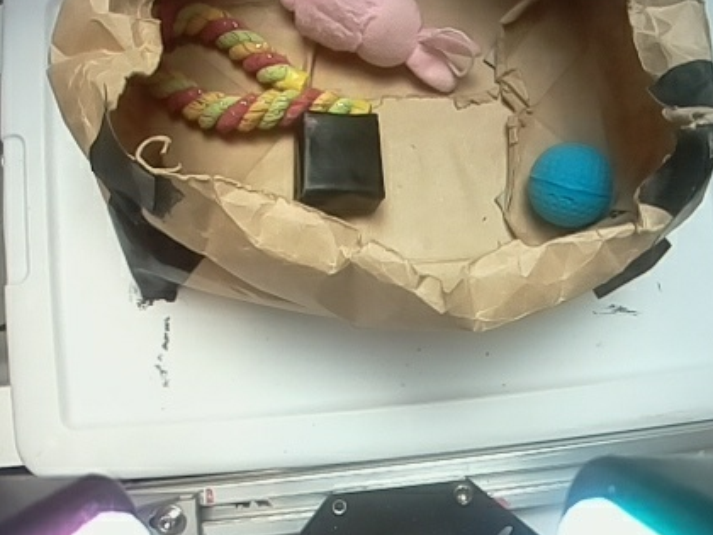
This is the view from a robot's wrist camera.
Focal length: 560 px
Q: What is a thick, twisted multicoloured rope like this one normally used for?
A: Tug-of-war play, often with a dog
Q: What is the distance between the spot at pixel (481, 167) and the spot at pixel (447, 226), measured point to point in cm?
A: ~3.9 centimetres.
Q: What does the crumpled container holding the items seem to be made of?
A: Brown paper or cardboard
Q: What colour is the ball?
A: The ball is blue.
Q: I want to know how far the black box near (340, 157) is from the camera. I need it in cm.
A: ~28.8 centimetres.
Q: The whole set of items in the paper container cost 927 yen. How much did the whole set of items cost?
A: The whole set cost 927 yen.
